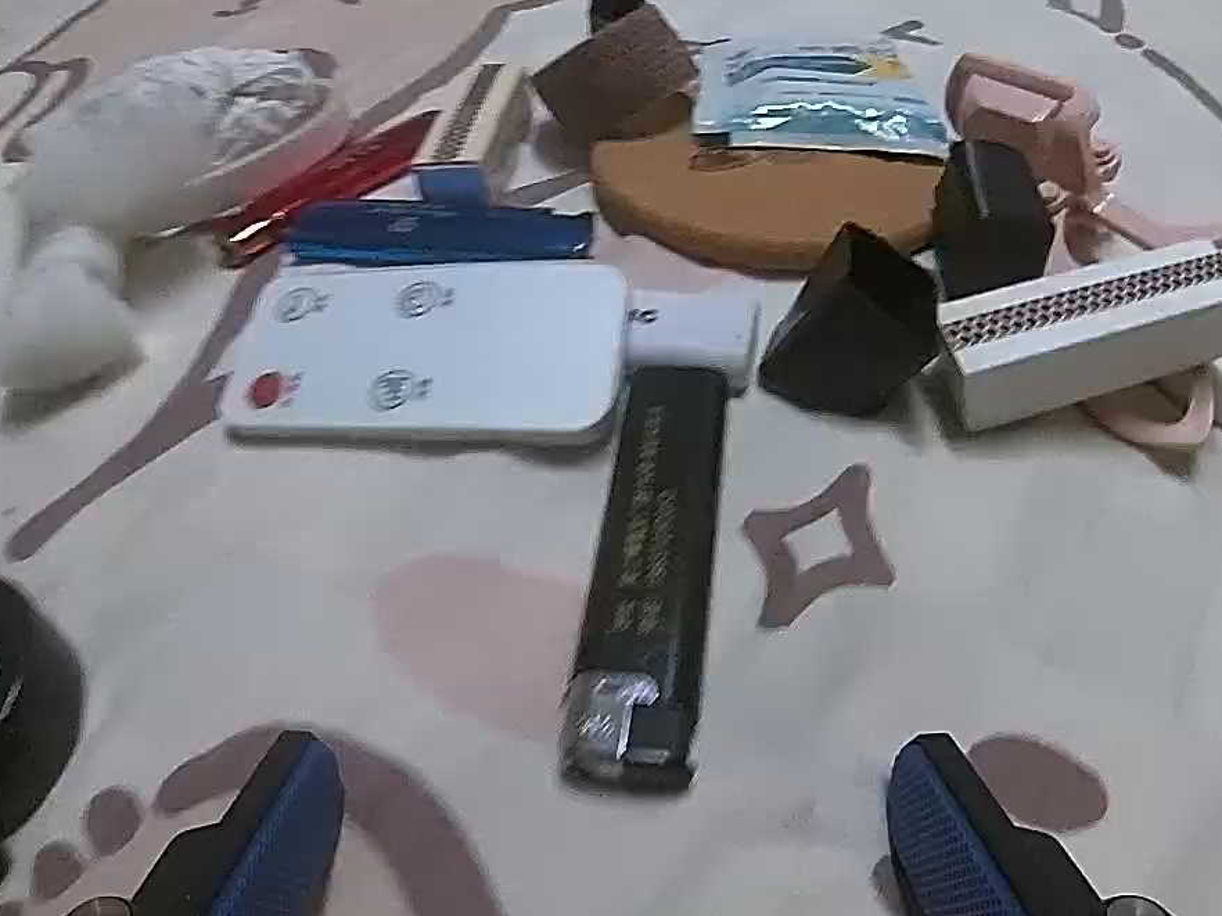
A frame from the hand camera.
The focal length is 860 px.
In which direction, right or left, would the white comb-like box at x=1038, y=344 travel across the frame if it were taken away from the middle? Right.
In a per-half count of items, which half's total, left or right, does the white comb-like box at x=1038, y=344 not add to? Left.
